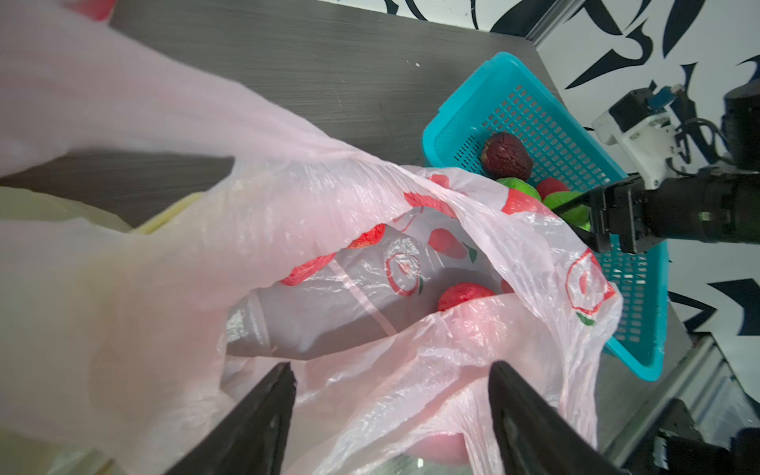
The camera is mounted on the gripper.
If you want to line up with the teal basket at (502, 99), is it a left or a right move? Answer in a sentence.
Measured against the claw, the teal basket at (502, 99) lies right.
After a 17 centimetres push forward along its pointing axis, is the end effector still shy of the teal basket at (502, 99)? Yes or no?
Yes
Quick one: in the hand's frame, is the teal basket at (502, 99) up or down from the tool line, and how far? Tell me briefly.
It's 7.2 centimetres up in the gripper's frame.
